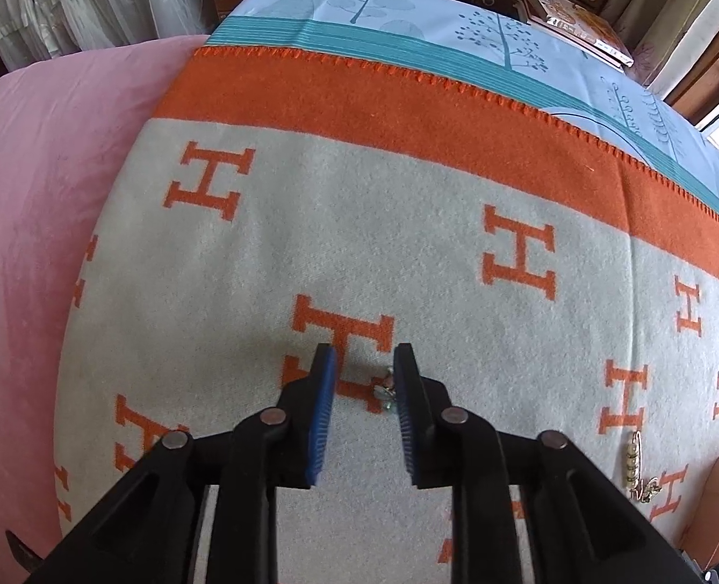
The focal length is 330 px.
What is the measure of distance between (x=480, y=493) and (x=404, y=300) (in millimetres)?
103

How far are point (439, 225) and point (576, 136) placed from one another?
14.1cm

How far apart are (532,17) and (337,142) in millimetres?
632

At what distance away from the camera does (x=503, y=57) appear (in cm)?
19.5

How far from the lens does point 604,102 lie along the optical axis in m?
0.196

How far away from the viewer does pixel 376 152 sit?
166 millimetres

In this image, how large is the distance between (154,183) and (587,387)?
0.884ft

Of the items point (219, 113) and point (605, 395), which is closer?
point (605, 395)

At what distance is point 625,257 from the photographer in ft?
0.532

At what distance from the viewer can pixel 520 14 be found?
0.460 m

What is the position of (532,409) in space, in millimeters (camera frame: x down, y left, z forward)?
(60, -85, 141)

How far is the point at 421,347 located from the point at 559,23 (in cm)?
67.3

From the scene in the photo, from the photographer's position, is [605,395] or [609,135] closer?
[605,395]

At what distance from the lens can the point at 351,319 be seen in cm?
14.7

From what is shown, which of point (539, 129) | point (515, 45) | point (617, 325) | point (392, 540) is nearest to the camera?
point (392, 540)

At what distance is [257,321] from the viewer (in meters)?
0.145

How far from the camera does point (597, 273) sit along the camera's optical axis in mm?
158

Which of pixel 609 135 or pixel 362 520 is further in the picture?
pixel 609 135

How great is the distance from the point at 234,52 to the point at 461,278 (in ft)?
0.716

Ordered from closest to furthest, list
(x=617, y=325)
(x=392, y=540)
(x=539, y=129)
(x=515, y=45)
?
(x=392, y=540) < (x=617, y=325) < (x=539, y=129) < (x=515, y=45)

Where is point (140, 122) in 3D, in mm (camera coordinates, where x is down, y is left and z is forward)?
(-203, 276, 304)

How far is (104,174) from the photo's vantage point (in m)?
0.291

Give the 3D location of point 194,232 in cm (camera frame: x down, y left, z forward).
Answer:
(-2.9, 8.4, 15.2)
